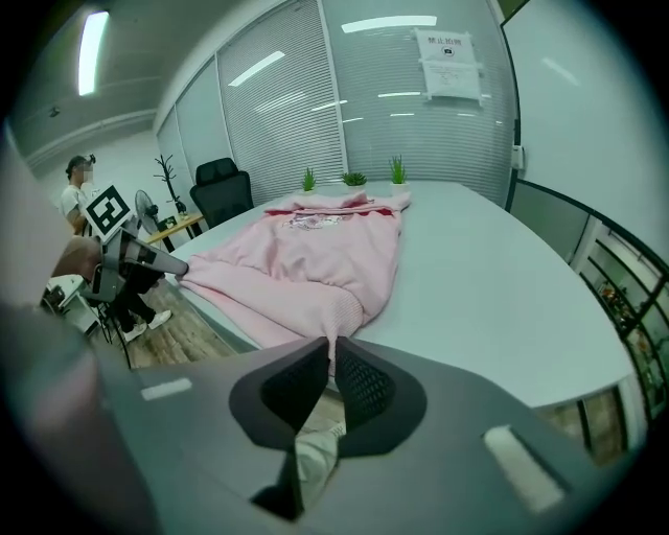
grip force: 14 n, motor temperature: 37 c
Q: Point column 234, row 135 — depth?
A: 107.8 centimeters
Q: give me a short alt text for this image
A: wide-angle view of a gripper pinching the edge of a pink hoodie on a white table.
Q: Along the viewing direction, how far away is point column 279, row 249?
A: 23.7 centimeters
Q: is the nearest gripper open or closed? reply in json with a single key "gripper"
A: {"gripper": "closed"}
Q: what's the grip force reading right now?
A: 14 n
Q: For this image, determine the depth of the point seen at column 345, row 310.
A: 12.9 centimeters
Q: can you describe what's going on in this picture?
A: a pink hoodie is laid out on a white table in an office-like room, with grippers holding its near edge. a few small potted plants sit at the far side of the table, with a black office chair nearby. off to the left there's a person in a white top, and glass panels with blinds run along the back.
